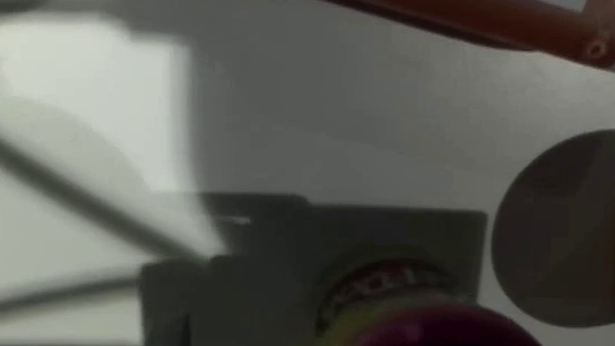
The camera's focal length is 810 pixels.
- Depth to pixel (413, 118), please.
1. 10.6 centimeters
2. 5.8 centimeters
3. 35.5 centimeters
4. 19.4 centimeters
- 4.
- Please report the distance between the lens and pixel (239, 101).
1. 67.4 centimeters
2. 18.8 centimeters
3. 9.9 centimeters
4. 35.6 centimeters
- 2.
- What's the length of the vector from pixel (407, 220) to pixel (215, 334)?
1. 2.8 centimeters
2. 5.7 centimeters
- 2.
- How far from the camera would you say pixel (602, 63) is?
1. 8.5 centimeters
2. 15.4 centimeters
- 2.
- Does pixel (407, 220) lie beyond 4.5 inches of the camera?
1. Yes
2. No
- 1.
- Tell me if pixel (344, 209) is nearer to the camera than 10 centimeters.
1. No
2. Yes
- 1.
